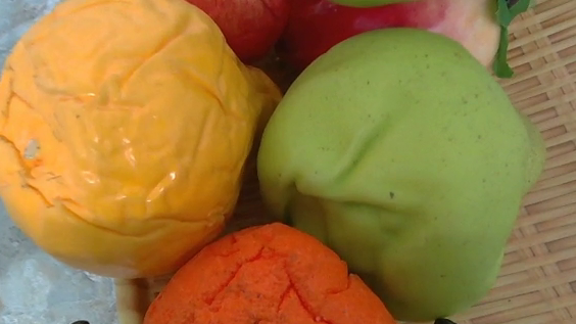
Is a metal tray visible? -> no
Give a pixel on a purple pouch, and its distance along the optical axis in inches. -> I can't tell, because I don't see any purple pouch.
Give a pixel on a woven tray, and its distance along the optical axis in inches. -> column 558, row 219, 5.1 inches
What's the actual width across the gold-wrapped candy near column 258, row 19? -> This image doesn't seem to have a gold-wrapped candy in it.
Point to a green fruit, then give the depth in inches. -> column 402, row 177, 3.1 inches
